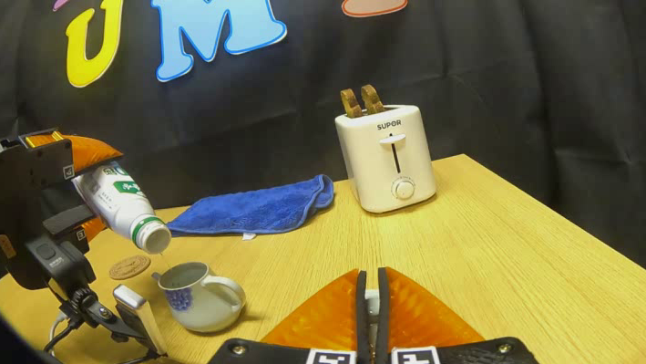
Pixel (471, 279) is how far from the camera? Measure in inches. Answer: 8.9
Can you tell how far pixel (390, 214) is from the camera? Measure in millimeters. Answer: 431
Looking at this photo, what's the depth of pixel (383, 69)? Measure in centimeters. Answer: 60.3
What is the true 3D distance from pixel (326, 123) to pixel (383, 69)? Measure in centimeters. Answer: 19.2
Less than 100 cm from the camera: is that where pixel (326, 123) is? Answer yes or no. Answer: Yes.
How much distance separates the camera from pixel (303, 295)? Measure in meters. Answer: 0.284
